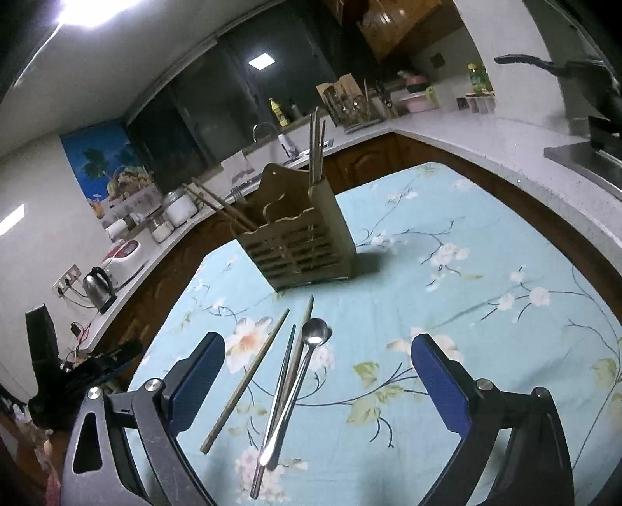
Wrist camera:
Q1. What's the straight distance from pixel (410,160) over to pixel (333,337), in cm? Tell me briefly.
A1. Roughly 106.9 cm.

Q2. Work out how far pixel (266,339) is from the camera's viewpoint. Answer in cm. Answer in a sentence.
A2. Its depth is about 31.7 cm.

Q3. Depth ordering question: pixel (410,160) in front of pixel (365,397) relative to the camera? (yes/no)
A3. No

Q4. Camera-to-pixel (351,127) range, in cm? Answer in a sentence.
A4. Its depth is about 144.9 cm.

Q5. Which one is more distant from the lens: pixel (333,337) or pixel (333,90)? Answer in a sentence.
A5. It's pixel (333,90).

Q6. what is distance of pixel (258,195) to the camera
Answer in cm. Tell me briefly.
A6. Depth: 36.7 cm.

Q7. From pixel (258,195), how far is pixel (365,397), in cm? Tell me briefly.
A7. Around 32.3 cm.

